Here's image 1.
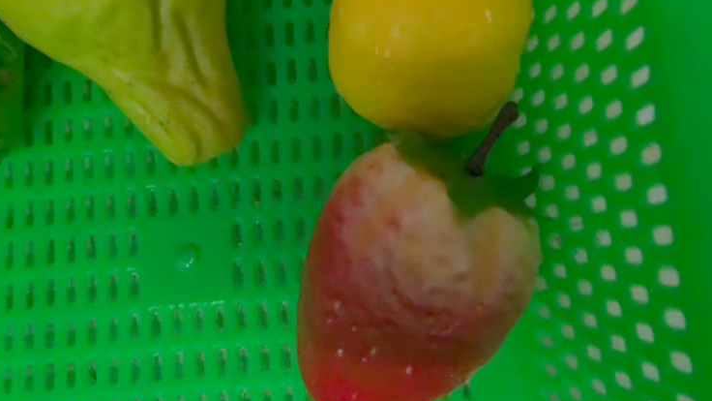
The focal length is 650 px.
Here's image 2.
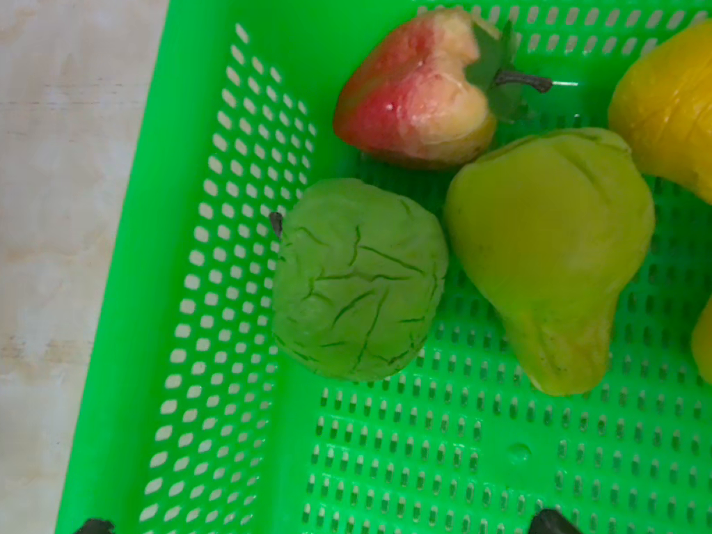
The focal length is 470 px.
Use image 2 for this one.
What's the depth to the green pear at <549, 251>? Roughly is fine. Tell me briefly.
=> Roughly 14 cm.
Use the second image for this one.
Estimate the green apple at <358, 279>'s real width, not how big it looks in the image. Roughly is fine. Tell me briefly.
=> Around 5 cm, I'd say.
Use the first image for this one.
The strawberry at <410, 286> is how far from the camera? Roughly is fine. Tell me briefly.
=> 15 cm or so.
